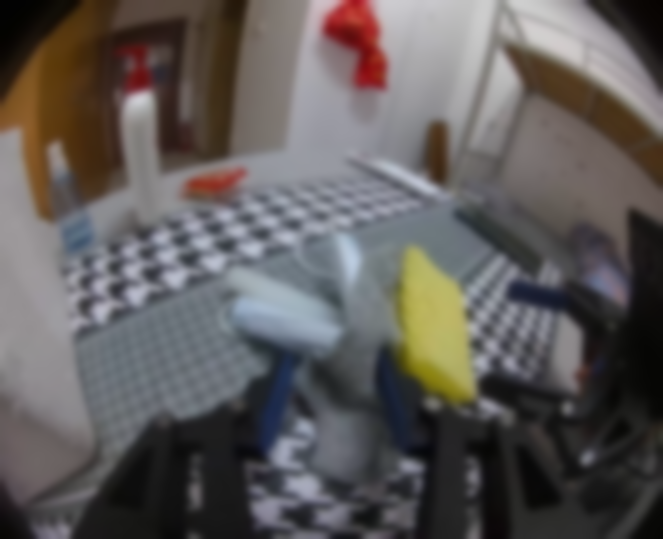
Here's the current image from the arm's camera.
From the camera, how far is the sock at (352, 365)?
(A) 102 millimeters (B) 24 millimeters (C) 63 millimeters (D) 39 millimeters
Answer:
(A)
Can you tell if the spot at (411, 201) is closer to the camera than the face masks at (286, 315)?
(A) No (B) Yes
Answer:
(A)
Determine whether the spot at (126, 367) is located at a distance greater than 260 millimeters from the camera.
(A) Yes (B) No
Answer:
(B)
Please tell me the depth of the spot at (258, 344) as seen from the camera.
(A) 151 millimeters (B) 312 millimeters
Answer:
(A)
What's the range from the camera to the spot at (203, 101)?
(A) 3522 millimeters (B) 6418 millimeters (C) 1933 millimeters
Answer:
(C)
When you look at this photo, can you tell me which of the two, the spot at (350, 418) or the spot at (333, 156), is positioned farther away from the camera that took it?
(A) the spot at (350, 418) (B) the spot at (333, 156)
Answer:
(B)
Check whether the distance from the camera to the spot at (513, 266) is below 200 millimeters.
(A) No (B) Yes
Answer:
(A)
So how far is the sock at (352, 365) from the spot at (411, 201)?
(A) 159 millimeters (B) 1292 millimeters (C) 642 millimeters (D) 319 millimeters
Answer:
(D)
